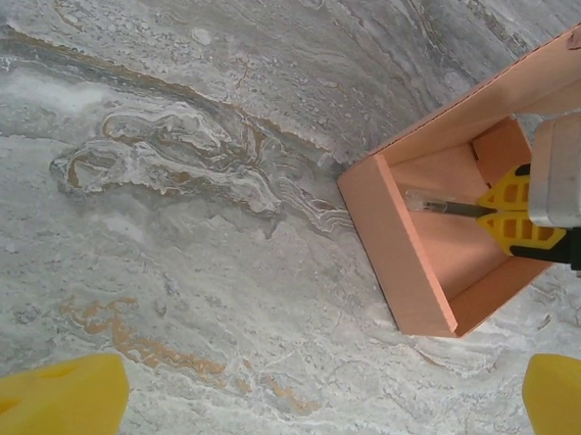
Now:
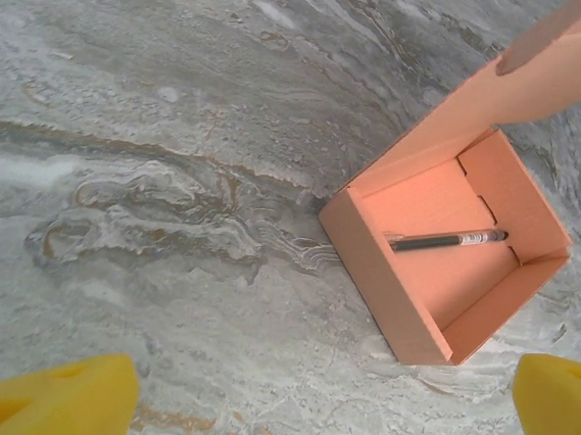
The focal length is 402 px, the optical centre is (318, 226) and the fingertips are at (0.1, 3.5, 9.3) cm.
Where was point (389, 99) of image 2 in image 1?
[413, 75]
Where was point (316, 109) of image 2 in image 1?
[343, 74]
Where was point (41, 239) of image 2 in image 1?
[66, 166]
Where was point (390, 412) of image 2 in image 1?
[387, 376]
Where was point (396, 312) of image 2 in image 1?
[406, 282]
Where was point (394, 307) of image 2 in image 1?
[404, 277]
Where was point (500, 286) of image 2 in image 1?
[496, 272]
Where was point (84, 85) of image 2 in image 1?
[117, 12]
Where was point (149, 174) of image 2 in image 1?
[177, 114]
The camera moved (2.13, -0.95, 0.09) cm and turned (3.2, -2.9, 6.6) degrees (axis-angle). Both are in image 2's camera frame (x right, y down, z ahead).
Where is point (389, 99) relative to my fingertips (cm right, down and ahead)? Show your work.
Same point in image 1: (413, 75)
Lens distortion: small
With the camera's turn undone = (413, 75) rotated by (-3.2, 2.9, -6.6) degrees = (416, 88)
Parallax in x = 416 - 389 = 27 px
Pixels from centre = 416 - 318 = 98 px
Depth = (focal length * move right - pixels from centre * move ahead) / parallax = (402 * 2.13 - 98 * 0.09) / 27 = (856.26 - 8.82) / 27 = 847.44 / 27 = 31.4 cm
Right of the camera = (x - centre x) * depth / focal length = (389 - 318) * 31.4 / 402 = 5.5 cm
Down from the camera = (y - centre y) * depth / focal length = (99 - 226) * 31.4 / 402 = -9.9 cm
From the fingertips = (right, down, depth) - fingertips = (5.5, -9.9, 31.4) - (0.1, 3.5, 9.3) = (5.4, -13.4, 22.1) cm
If I closed now, would that point be between the fingertips? no
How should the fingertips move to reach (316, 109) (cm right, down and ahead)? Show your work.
Same point in image 1: (343, 74)
Lens distortion: small
With the camera's turn undone = (343, 74) rotated by (-3.2, 2.9, -6.6) degrees = (347, 96)
Parallax in x = 347 - 316 = 31 px
Pixels from centre = 347 - 318 = 29 px
Depth = (focal length * move right - pixels from centre * move ahead) / parallax = (402 * 2.13 - 29 * 0.09) / 31 = (856.26 - 2.61) / 31 = 853.65 / 31 = 27.5 cm
Right of the camera = (x - centre x) * depth / focal length = (316 - 318) * 27.5 / 402 = -0.1 cm
Down from the camera = (y - centre y) * depth / focal length = (109 - 226) * 27.5 / 402 = -8.0 cm
From the fingertips = (right, down, depth) - fingertips = (-0.1, -8.0, 27.5) - (0.1, 3.5, 9.3) = (-0.2, -11.5, 18.2) cm
If I closed now, would that point be between the fingertips? no
